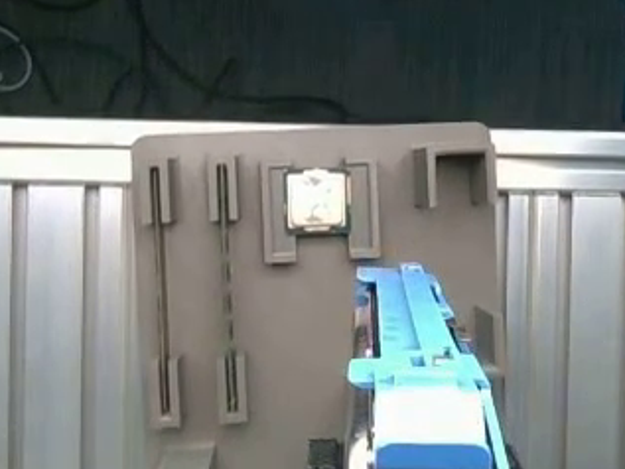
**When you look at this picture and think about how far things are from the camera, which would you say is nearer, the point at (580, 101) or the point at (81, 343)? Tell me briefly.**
The point at (81, 343), it seems.

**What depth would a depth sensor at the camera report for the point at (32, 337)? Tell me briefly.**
It's about 17.9 inches away.

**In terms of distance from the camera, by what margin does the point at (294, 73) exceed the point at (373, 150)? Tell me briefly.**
That's about 31.0 inches.

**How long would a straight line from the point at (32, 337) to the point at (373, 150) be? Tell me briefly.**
That's roughly 8.6 inches.

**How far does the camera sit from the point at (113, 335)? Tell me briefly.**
That's 18.0 inches.

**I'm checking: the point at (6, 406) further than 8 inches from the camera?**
yes

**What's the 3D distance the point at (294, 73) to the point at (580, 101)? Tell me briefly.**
~18.4 inches

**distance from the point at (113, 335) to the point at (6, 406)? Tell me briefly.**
Close to 2.8 inches.

